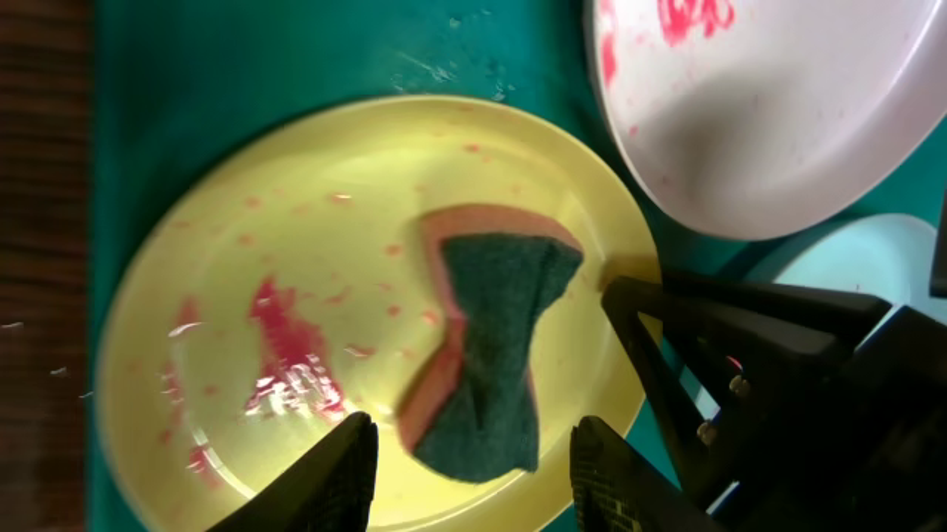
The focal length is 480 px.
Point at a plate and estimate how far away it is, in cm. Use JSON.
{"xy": [287, 241], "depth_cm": 14.8}
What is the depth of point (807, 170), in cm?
20.4
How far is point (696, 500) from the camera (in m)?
0.151
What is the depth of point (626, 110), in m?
0.171
